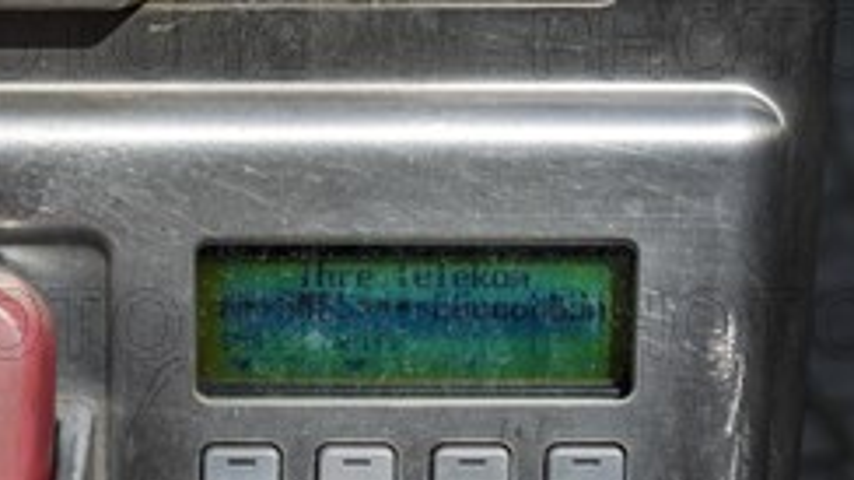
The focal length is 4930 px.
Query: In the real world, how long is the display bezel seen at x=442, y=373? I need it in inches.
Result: 4.3 inches.
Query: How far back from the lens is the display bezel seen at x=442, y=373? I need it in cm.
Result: 122.3 centimeters.
